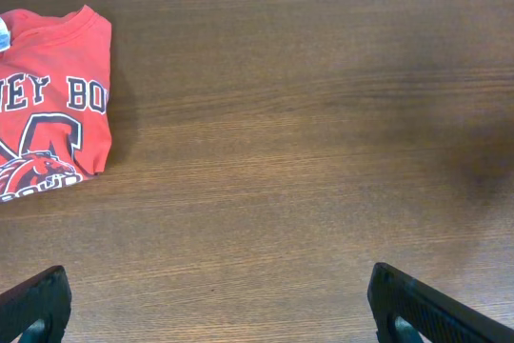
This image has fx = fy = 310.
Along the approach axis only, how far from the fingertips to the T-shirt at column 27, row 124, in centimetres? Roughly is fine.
About 21 cm.

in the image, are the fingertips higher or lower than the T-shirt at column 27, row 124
Lower.

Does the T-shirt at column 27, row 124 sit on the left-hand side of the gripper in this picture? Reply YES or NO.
YES

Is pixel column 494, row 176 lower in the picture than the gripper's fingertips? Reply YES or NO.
NO.

